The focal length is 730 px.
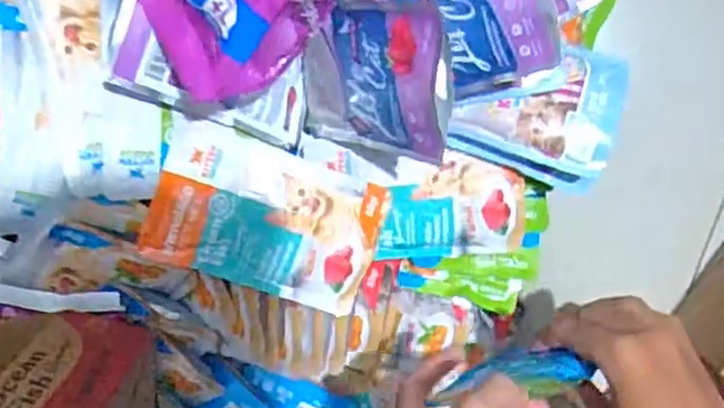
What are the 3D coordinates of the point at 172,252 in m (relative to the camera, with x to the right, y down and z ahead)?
(-0.122, 0.031, 0.466)

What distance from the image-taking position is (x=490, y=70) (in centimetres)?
41.3

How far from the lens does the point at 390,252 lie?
499 millimetres

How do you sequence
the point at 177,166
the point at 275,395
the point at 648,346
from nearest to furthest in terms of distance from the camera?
1. the point at 648,346
2. the point at 177,166
3. the point at 275,395

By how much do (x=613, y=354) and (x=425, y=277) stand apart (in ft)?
0.566

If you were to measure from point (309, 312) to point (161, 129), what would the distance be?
6.36 inches

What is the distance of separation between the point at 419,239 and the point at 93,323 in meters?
0.219

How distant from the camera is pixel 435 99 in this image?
1.310ft

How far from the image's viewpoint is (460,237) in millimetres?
505

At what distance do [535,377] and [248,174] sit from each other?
0.719ft

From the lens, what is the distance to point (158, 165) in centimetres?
46.1

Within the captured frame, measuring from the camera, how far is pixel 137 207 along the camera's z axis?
463 mm

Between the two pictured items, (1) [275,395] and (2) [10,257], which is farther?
(1) [275,395]

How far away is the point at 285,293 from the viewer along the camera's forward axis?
48.8cm

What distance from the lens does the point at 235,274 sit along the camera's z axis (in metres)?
0.481

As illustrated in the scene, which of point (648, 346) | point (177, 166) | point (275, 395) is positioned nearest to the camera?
point (648, 346)

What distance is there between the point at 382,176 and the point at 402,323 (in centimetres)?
13.6

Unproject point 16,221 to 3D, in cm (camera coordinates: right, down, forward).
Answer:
(-22.0, 1.1, 46.3)

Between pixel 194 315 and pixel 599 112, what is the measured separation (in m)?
0.308

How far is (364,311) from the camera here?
536mm

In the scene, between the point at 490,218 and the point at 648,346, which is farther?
the point at 490,218

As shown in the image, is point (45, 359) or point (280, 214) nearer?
point (45, 359)

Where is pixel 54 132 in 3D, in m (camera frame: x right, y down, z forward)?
(-0.187, -0.043, 0.441)
